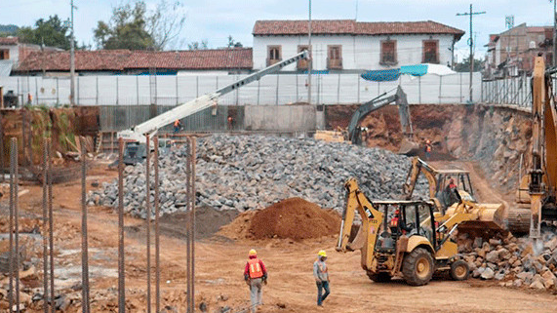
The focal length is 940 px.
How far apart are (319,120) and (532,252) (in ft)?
118

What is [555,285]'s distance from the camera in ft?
65.1

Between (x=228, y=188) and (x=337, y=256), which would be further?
(x=228, y=188)

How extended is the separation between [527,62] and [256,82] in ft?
79.4

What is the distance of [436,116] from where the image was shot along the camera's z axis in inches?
2279

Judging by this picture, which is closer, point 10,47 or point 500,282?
point 500,282

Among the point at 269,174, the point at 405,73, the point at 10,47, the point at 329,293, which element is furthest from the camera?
the point at 10,47

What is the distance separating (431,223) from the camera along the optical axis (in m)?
21.0

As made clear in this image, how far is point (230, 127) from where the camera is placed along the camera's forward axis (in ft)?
188

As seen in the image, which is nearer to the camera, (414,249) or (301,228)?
(414,249)

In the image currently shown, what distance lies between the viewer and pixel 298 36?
68.1 m

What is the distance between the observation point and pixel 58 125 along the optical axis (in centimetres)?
5039

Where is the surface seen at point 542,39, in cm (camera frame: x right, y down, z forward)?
(2233, -990, 7873)

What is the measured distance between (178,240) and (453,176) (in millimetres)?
9082

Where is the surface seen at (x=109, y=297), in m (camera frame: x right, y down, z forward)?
(-3.50, 2.93, 19.53)

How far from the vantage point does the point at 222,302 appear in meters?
19.7

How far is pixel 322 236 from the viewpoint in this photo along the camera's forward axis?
2948 cm

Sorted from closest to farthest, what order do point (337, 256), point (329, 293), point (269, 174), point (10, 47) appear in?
1. point (329, 293)
2. point (337, 256)
3. point (269, 174)
4. point (10, 47)

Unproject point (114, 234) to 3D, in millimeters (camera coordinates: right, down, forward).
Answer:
(-5001, 2385, 28797)

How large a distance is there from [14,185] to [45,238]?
90 cm

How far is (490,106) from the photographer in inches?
2038

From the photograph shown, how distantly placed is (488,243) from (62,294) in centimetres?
1011

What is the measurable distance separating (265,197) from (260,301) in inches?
599
